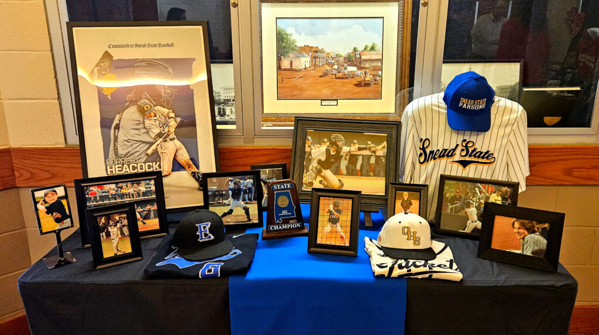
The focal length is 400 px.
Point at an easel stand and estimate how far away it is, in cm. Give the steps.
Position in the image: (60, 256)
Edge pixels: (57, 266), (59, 231)
Apparent span = sqrt((59 - 57)^2 + (266 - 231)^2) = 35 px
True span ≈ 11.6 cm
Depth = focal length * true span / apparent span = 400 * 11.6 / 35 = 132.6 cm
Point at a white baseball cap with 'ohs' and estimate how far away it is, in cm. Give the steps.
Position in the image: (406, 238)
Edge pixels: (381, 228), (436, 255)
Apparent span = sqrt((436 - 381)^2 + (255 - 228)^2) = 61 px
True span ≈ 19.6 cm
Depth = focal length * true span / apparent span = 400 * 19.6 / 61 = 128.5 cm
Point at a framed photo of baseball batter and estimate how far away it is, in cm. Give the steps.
Position in the image: (146, 103)
Edge pixels: (112, 23), (189, 208)
Apparent span = sqrt((189 - 112)^2 + (208 - 23)^2) = 200 px
True span ≈ 80.4 cm
Depth = focal length * true span / apparent span = 400 * 80.4 / 200 = 160.8 cm
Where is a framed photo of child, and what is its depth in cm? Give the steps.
Position in the image: (334, 222)
Edge pixels: (331, 253), (337, 189)
Apparent span = sqrt((337 - 331)^2 + (253 - 189)^2) = 64 px
True span ≈ 21.4 cm
Depth = focal length * true span / apparent span = 400 * 21.4 / 64 = 133.8 cm
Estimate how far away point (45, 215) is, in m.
1.28
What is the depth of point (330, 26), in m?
1.69
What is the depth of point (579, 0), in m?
1.67
